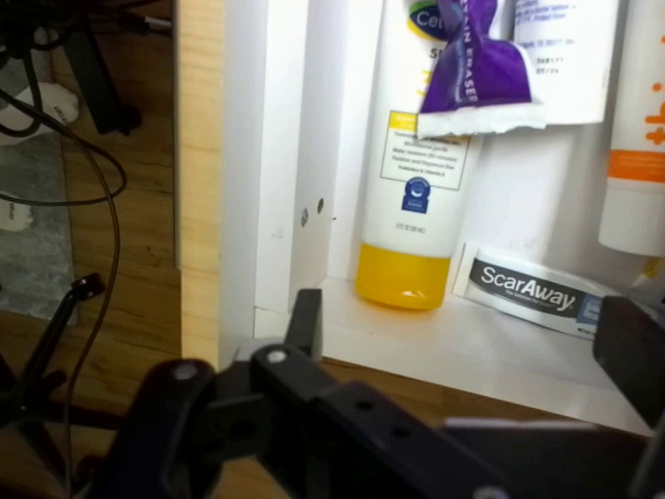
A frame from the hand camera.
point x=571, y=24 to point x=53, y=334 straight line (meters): 1.32
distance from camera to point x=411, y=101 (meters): 0.22
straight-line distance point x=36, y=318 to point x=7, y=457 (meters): 0.54
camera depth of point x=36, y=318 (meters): 1.40
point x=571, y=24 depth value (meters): 0.18
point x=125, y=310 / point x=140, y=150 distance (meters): 0.41
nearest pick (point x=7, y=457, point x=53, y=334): point x=53, y=334
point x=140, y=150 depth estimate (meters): 1.16
